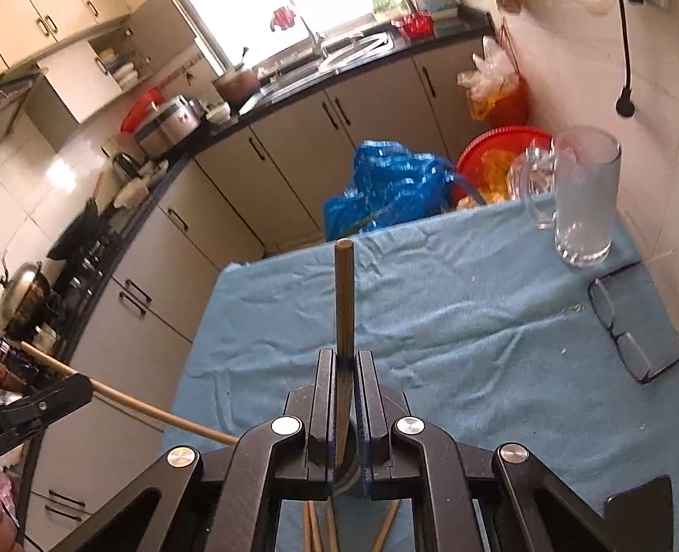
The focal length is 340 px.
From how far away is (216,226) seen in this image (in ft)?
5.00

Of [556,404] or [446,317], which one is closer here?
[556,404]

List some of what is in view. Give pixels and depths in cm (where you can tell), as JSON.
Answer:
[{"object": "clear glass mug", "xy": [583, 200]}, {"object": "cloth-covered table", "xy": [455, 332], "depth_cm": 36.4}]

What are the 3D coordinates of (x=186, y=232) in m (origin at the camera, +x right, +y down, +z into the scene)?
(-0.659, -0.188, 1.333)

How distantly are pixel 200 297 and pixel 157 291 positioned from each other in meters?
0.23

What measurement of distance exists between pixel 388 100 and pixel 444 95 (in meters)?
0.22

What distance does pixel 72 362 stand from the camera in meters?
0.75

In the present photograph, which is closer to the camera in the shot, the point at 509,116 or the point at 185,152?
the point at 509,116

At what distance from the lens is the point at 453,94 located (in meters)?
1.10

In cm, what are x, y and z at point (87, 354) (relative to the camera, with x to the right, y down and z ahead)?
(-78.2, 24.7, 80.5)

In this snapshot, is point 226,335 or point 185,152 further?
point 185,152

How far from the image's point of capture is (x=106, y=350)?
2.870 feet

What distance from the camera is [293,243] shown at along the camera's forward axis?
6.036 ft

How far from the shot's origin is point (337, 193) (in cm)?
154.2

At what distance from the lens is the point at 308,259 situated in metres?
0.56

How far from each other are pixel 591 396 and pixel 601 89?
0.55 m

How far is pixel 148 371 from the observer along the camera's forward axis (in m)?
1.02

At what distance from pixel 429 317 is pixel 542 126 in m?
0.88
